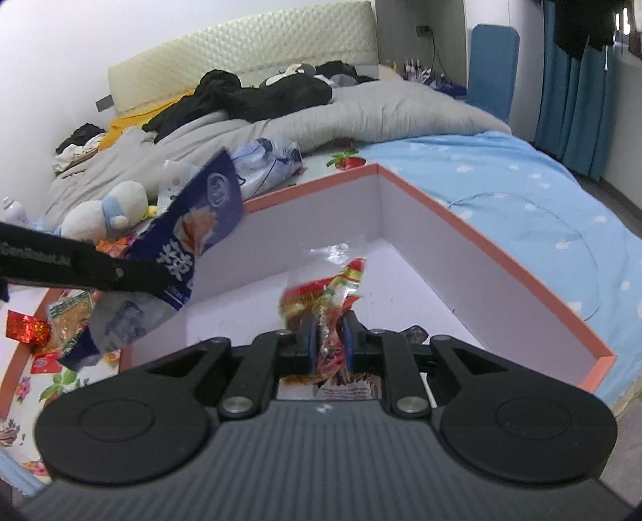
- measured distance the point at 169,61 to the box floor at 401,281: 196.6 cm
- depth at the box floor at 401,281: 35.6 cm
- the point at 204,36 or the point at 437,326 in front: The point at 437,326
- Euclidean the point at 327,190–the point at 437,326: 20.5 cm
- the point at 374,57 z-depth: 163.8 cm
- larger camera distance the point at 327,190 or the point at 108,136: The point at 108,136
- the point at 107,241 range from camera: 48.8 cm
